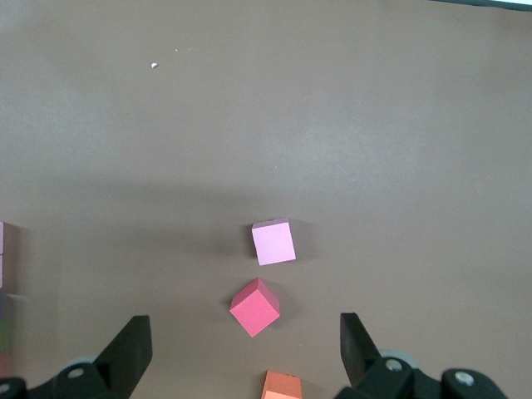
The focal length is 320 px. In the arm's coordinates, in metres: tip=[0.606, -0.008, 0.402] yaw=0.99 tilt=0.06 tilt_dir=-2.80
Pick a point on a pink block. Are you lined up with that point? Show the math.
Pink block: at (272, 237)
Going straight down, the gripper lands at: (270, 216)
Gap right in the image: about 0.005 m
Gap up in the image: about -0.027 m
Image right, in the arm's axes = (cos(yaw), sin(yaw)) = (cos(0.99), sin(0.99)) = (0.549, 0.836)
Image up, in the arm's axes = (-sin(yaw), cos(yaw)) = (-0.836, 0.549)
Move = gap right * image right + gap up * image up = 0.005 * (0.549, 0.836) + (-0.027) * (-0.836, 0.549) = (0.025, -0.011) m
Goal = tip + move = (0.606, -0.008) + (0.025, -0.011) = (0.631, -0.019) m
Distance to move = sqrt(0.025^2 + (-0.011)^2) = 0.027 m
Lined up (within 0.02 m)? 0.027 >= 0.02, so no
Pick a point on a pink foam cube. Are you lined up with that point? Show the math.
Pink foam cube: at (255, 305)
Going straight down, the gripper lands at: (270, 216)
Gap right in the image: about -0.024 m
Gap up in the image: about -0.138 m
Image right, in the arm's axes = (cos(yaw), sin(yaw)) = (cos(0.99), sin(0.99)) = (0.549, 0.836)
Image up, in the arm's axes = (-sin(yaw), cos(yaw)) = (-0.836, 0.549)
Move = gap right * image right + gap up * image up = -0.024 * (0.549, 0.836) + (-0.138) * (-0.836, 0.549) = (0.102, -0.096) m
Goal = tip + move = (0.606, -0.008) + (0.102, -0.096) = (0.708, -0.104) m
Distance to move = sqrt(0.102^2 + (-0.096)^2) = 0.140 m
Lined up (within 0.02 m)? 0.140 >= 0.02, so no
